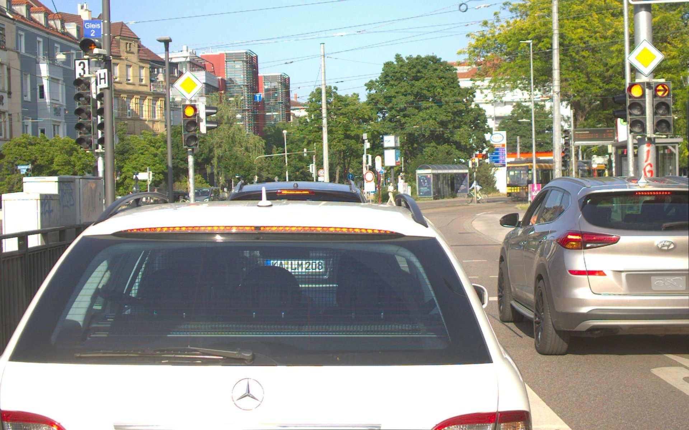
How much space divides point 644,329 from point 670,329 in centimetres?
21

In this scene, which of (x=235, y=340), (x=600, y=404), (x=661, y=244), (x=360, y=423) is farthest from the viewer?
(x=661, y=244)

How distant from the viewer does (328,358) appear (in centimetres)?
334

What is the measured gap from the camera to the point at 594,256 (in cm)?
1049

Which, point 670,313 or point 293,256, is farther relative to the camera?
point 670,313

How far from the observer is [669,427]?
8114mm

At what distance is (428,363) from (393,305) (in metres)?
0.27

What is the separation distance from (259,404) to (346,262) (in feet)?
1.88

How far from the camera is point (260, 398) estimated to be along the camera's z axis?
10.9 feet

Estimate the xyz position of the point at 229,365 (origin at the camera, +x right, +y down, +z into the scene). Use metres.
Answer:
(-0.30, 0.41, 3.29)

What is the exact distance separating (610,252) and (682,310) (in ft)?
2.54

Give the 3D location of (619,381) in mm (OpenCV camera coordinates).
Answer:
(2264, 1387, 10052)

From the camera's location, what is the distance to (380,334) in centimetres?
366

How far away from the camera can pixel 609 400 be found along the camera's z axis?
9.07 metres

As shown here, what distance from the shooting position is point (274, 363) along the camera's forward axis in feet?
11.0

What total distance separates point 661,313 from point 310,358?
7.63 meters

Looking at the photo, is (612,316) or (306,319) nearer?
(306,319)

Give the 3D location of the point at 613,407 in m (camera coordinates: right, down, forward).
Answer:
(1.95, 1.41, 8.85)

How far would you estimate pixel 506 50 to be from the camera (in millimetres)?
70460

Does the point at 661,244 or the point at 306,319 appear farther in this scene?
the point at 661,244

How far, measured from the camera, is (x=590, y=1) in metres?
71.1

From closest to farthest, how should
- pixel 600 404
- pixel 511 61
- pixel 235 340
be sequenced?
pixel 235 340 → pixel 600 404 → pixel 511 61

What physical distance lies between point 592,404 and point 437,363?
5.83 meters
